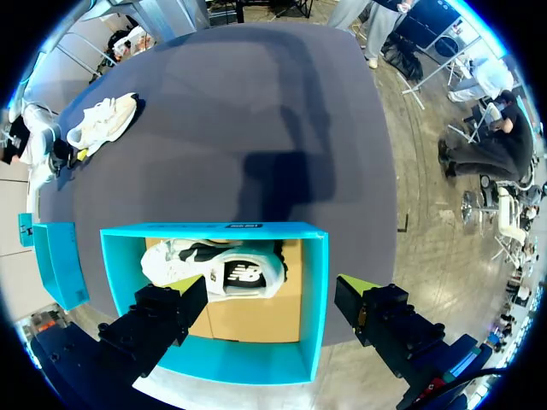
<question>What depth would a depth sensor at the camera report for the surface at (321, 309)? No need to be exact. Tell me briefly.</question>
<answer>The depth is 0.21 m.</answer>
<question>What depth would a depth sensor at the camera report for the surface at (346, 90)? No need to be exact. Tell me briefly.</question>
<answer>The depth is 0.35 m.</answer>
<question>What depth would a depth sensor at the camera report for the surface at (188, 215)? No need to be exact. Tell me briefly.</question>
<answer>The depth is 0.35 m.</answer>
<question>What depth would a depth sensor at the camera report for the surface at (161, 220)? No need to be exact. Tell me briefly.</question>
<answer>The depth is 0.35 m.</answer>
